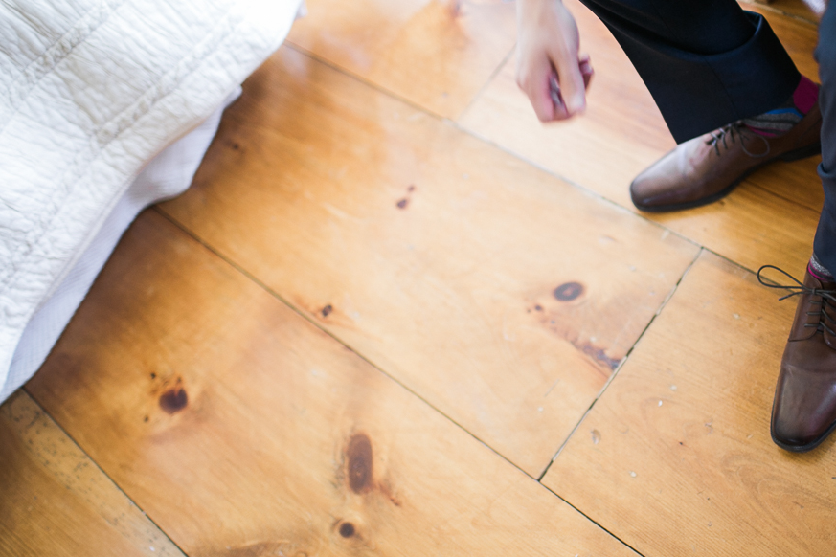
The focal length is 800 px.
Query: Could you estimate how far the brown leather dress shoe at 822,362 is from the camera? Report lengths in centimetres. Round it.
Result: 87
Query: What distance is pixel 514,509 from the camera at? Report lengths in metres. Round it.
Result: 0.92
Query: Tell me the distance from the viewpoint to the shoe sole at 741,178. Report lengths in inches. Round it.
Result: 41
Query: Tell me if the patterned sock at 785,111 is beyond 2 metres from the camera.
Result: No
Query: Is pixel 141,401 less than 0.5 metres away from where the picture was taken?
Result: No
